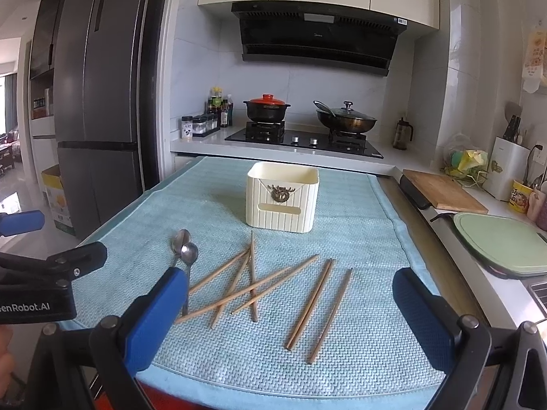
Prompt: Determine the physical width of the red-lidded pot. (in inches)
Response: 8.2 inches

Prompt: Estimate the distance that separates the green board seen at (494, 244) and the red-lidded pot seen at (264, 109). (in inches)
Response: 45.0 inches

Prompt: Judging by the image, how wide do you think the cream ribbed holder box is (inches)?
Response: 6.2 inches

Prompt: How far is the light blue towel seen at (372, 372) located from the cream ribbed holder box seen at (280, 191) (inches)?
Response: 15.8 inches

Prompt: Let me know the depth of the light blue towel. (in inches)
Response: 10.4 inches

